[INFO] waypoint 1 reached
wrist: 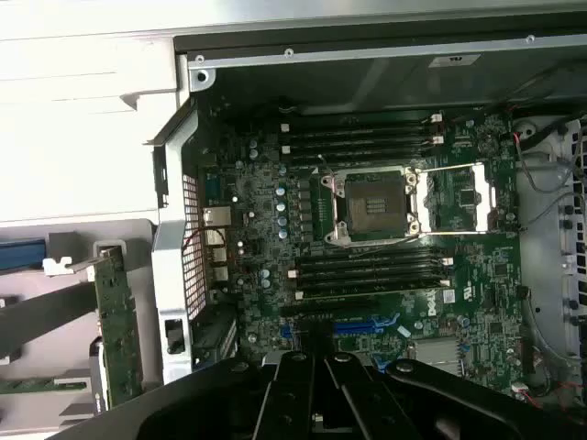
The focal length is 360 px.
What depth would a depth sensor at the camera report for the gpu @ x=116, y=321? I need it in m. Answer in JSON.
{"answer_m": 0.309}
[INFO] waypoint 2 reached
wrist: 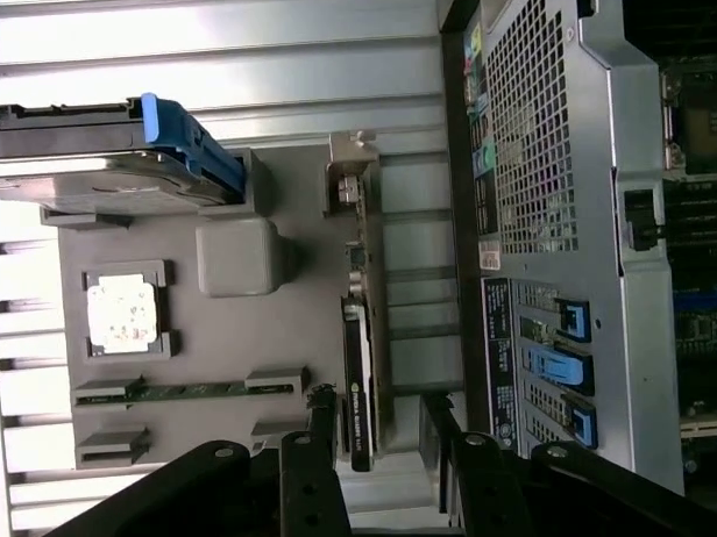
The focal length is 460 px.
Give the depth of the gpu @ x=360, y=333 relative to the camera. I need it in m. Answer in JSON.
{"answer_m": 0.235}
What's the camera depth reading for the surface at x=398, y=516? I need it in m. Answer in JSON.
{"answer_m": 0.322}
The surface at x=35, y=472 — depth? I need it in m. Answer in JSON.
{"answer_m": 0.314}
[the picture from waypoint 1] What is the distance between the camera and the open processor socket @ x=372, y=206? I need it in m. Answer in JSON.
{"answer_m": 0.351}
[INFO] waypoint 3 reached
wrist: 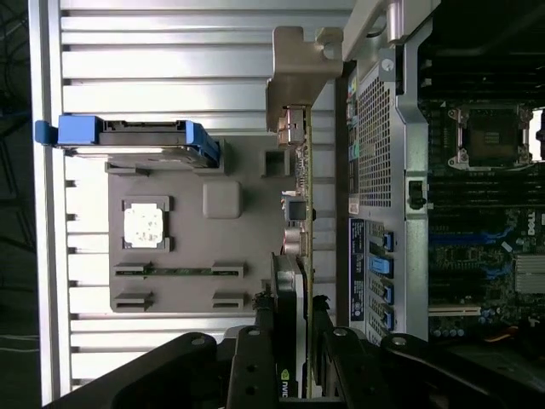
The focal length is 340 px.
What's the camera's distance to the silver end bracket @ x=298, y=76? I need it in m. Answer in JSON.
{"answer_m": 0.118}
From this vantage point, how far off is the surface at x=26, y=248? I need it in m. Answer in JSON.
{"answer_m": 1.275}
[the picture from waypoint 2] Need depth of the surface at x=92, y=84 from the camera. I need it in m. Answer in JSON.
{"answer_m": 0.308}
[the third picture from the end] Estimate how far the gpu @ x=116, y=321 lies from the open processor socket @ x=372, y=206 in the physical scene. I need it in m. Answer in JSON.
{"answer_m": 0.255}
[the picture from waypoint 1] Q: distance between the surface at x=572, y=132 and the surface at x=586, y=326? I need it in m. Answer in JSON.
{"answer_m": 0.192}
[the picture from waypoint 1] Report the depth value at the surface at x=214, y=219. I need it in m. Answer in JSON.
{"answer_m": 0.323}
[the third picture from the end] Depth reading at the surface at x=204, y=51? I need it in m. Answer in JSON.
{"answer_m": 0.200}
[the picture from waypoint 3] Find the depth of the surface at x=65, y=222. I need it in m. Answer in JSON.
{"answer_m": 0.395}
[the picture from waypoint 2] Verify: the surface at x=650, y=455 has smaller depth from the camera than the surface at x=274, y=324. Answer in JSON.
{"answer": true}
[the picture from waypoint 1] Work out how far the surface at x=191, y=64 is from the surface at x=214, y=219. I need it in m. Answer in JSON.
{"answer_m": 0.149}
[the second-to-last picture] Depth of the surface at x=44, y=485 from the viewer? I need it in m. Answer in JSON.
{"answer_m": 0.314}
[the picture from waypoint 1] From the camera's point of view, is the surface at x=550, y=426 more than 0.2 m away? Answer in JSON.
{"answer": false}
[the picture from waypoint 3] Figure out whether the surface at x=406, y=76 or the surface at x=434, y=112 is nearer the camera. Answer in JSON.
{"answer": "surface at x=406, y=76"}
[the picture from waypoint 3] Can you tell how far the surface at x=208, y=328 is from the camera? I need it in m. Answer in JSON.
{"answer_m": 0.401}
